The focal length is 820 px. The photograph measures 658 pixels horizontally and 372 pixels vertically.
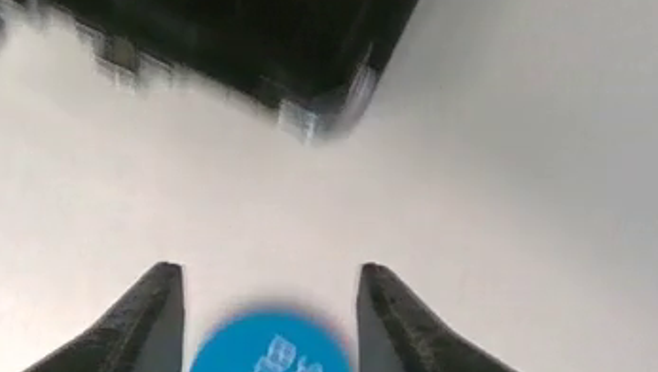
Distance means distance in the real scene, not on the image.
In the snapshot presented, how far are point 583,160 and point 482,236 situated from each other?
0.118ft

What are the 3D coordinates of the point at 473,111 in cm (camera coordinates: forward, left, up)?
(23.9, -4.1, 2.2)

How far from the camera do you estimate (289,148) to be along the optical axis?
9.45 inches

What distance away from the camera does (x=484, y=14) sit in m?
0.237

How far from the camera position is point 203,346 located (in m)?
0.241

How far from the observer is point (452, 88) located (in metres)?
0.239

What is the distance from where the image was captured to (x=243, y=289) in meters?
0.244

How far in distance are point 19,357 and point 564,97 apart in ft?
0.591

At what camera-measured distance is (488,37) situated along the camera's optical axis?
238 mm

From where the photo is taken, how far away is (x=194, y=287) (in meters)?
0.244

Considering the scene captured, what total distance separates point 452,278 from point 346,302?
3.2 centimetres

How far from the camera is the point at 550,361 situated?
245 millimetres

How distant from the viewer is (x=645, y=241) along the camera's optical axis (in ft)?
0.794

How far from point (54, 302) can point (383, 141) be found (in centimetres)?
11.1

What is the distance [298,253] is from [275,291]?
13mm

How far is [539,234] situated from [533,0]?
6.7 centimetres

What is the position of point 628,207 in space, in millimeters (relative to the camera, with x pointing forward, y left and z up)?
(241, -86, -6)

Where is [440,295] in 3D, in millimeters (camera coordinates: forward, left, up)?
(243, -32, -32)
